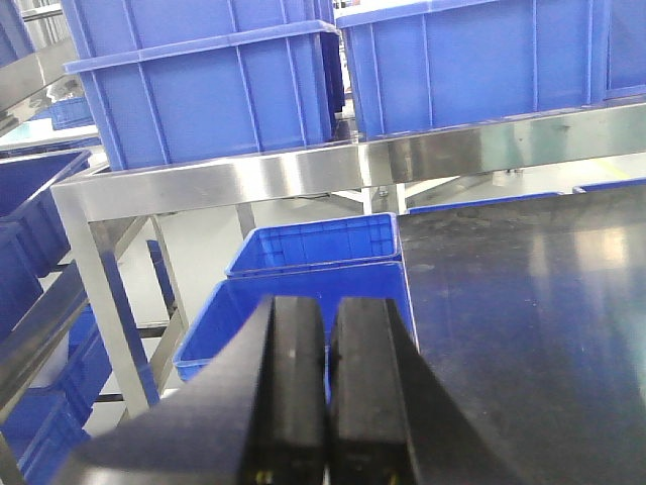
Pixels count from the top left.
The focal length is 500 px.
| camera depth of the surface at (433, 150) (centimetres) | 62 |
| the surface at (62, 174) distance from viewpoint (centimetres) | 116 |
| farther target (the surface at (562, 234), the surface at (572, 15)) | surface at (572, 15) |
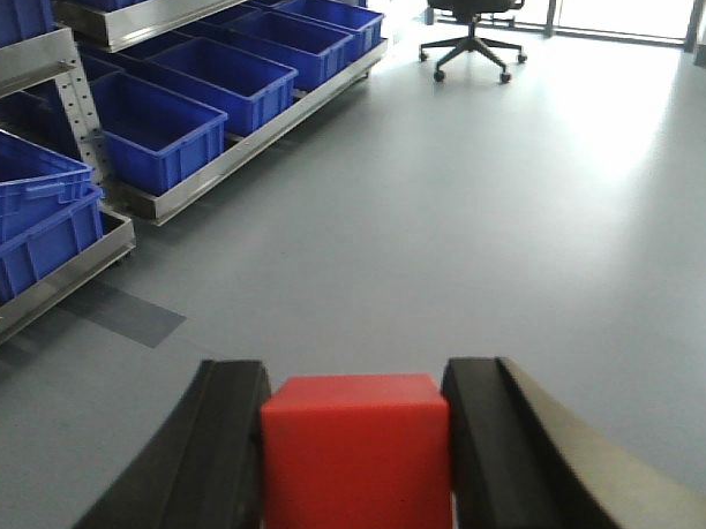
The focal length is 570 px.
| camera depth of the surface at (106, 62) (centimetres) | 209 |
| the surface at (92, 85) distance from viewpoint (centimetres) | 195 |
| farther target (the surface at (254, 125), the surface at (219, 379)) | surface at (254, 125) |
